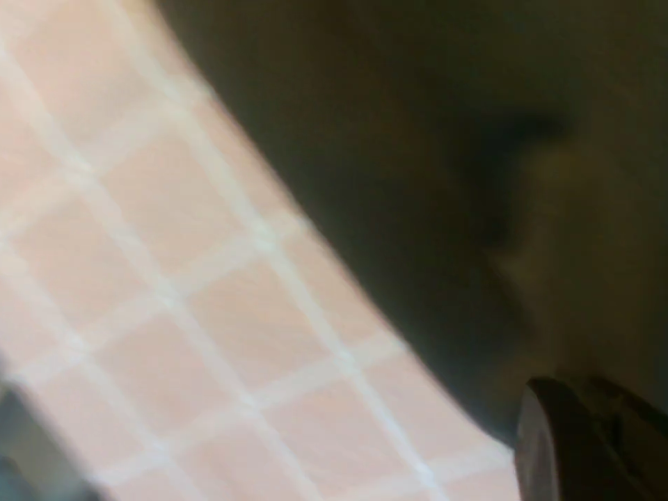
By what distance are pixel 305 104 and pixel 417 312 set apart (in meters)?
0.064

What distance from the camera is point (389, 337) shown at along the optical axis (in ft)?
0.599

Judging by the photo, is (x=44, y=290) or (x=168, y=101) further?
(x=44, y=290)

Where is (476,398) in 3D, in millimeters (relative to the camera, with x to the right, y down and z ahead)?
(41, 42, 179)

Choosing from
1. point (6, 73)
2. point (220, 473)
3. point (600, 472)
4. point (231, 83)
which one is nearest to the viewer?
point (600, 472)

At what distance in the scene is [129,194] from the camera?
18.9 cm

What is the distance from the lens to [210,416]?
20.9 centimetres

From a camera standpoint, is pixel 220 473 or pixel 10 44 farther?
pixel 220 473

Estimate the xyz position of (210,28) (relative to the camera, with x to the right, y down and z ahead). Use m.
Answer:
(-0.031, -0.057, 0.162)

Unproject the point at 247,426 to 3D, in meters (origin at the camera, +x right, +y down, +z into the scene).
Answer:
(-0.028, 0.058, 0.207)

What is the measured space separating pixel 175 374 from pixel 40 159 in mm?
78

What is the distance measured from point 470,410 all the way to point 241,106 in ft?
0.350

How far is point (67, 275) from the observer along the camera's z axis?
20.3 centimetres

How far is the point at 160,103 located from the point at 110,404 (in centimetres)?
10.5

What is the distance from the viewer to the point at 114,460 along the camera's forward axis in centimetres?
22.5

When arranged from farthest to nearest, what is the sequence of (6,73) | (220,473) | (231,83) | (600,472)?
1. (220,473)
2. (6,73)
3. (231,83)
4. (600,472)

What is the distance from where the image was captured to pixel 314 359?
19.1cm

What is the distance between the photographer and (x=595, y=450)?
0.087m

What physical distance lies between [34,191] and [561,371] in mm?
164

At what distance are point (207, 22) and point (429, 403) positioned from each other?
12.2cm

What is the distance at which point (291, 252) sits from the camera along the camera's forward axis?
0.595 ft

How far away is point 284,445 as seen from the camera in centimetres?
20.6

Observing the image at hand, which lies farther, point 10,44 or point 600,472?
point 10,44
